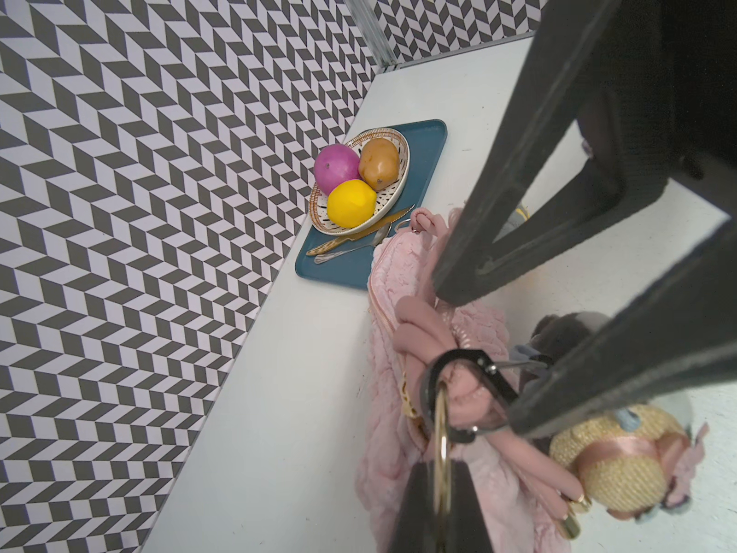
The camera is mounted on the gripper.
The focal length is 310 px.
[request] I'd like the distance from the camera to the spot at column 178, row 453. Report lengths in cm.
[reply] The photo places the spot at column 178, row 453 at a depth of 56 centimeters.
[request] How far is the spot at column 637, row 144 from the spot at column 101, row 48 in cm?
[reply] In the real scene, the spot at column 637, row 144 and the spot at column 101, row 48 are separated by 56 centimeters, point to point.
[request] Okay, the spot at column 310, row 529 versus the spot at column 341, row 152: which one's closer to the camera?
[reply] Checking the spot at column 310, row 529 against the spot at column 341, row 152, the one with less depth is the spot at column 310, row 529.
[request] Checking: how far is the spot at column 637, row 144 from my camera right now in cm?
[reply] From the viewpoint of this photo, the spot at column 637, row 144 is 7 centimeters away.
